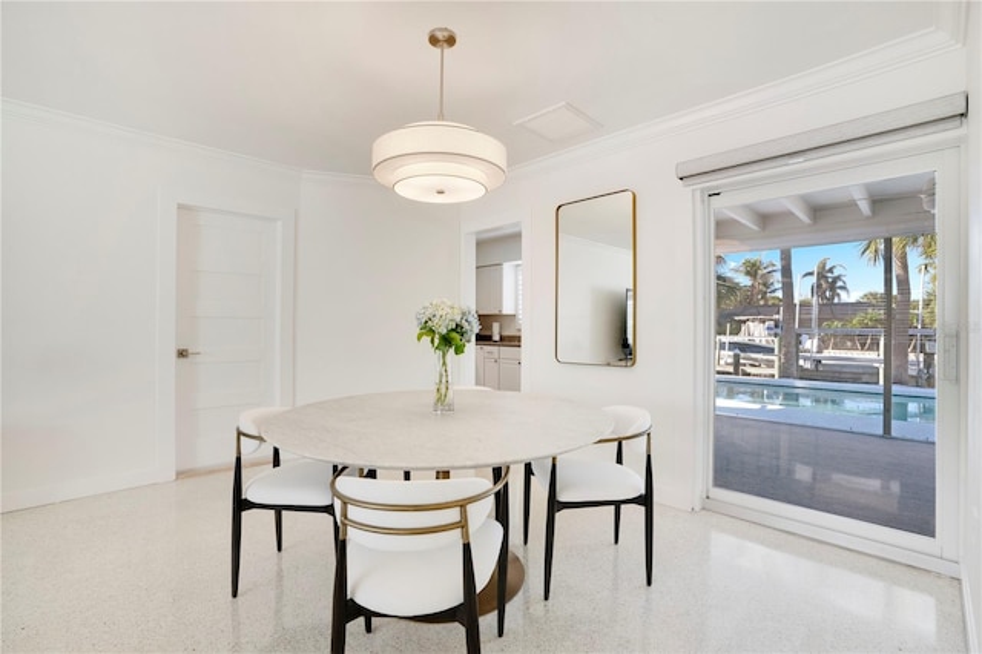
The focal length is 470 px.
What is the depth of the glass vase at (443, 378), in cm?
213.7
